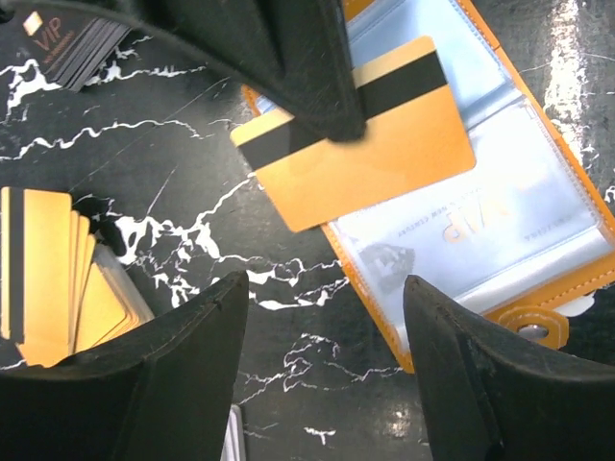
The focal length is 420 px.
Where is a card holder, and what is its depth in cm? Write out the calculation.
Pixel: (505, 232)
Edge pixels: (337, 253), (548, 120)
Span in the image = √((548 − 337)² + (253 − 120)²) = 249 px
Physical span ≈ 10.0 cm
Depth = focal length × physical span ÷ span in the image = 420 × 10.0 ÷ 249 = 16.9 cm
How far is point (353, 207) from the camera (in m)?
0.177
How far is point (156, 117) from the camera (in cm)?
22.4
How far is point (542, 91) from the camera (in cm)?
16.5
